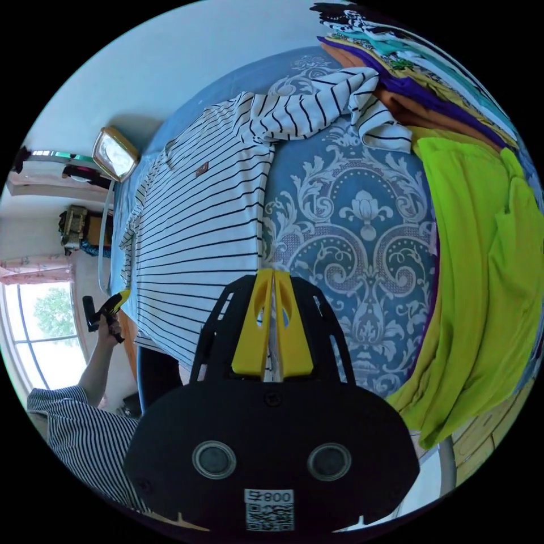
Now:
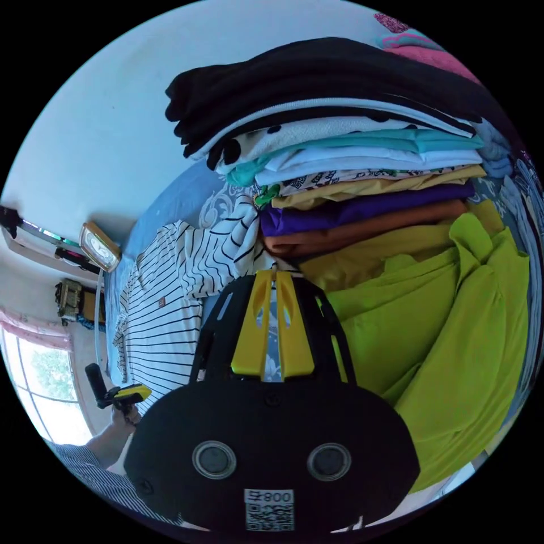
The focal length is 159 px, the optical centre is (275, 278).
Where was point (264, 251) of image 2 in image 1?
[379, 102]
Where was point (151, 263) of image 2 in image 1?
[189, 141]
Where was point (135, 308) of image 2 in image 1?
[156, 195]
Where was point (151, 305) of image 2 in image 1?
[182, 179]
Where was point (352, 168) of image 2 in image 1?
out of view
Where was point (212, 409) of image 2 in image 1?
on the gripper
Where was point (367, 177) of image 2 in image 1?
out of view
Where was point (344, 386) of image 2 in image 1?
on the gripper
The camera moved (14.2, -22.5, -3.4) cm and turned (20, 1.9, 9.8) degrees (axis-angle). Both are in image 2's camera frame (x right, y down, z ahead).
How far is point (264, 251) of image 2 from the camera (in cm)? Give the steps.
Match in image 1: (379, 102)
Lens distortion: too large to triangulate
Depth ≈ 26.7 cm
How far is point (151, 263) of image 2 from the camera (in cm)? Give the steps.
Match in image 1: (189, 141)
Lens distortion: too large to triangulate
Depth ≈ 59.5 cm
